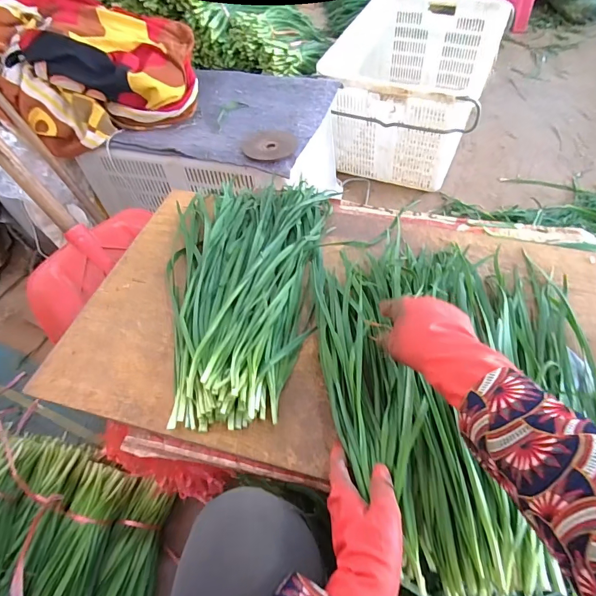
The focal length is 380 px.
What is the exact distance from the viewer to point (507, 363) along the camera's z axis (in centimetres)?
31.6

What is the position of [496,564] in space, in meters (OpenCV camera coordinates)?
(0.184, 0.247, 0.327)

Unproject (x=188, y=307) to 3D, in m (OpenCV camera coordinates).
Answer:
(-0.147, 0.015, 0.524)

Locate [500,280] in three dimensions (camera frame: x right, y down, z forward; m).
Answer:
(0.321, -0.025, 0.572)

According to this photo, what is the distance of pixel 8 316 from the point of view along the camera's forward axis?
1151mm

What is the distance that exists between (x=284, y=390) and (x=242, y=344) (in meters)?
0.087

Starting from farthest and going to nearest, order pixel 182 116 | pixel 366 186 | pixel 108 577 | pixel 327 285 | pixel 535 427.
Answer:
pixel 366 186 → pixel 182 116 → pixel 108 577 → pixel 327 285 → pixel 535 427

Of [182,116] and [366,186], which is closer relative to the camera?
[182,116]

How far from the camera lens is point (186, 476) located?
722 millimetres

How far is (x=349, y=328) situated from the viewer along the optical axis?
51.2cm

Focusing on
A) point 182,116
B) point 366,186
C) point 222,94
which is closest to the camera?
point 182,116

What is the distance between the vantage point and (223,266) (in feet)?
1.960

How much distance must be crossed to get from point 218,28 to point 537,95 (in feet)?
4.416

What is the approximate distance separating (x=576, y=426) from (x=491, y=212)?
1102 mm

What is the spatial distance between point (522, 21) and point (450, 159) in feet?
4.363

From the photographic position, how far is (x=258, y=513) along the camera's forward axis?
350mm

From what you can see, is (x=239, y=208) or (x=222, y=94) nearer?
(x=239, y=208)

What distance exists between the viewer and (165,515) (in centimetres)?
74.2

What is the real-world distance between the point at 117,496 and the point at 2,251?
3.224 ft

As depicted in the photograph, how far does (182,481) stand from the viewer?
71.9 centimetres

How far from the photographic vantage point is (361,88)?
3.530 feet

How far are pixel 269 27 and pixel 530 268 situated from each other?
3.296 feet

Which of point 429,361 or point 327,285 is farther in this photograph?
point 327,285
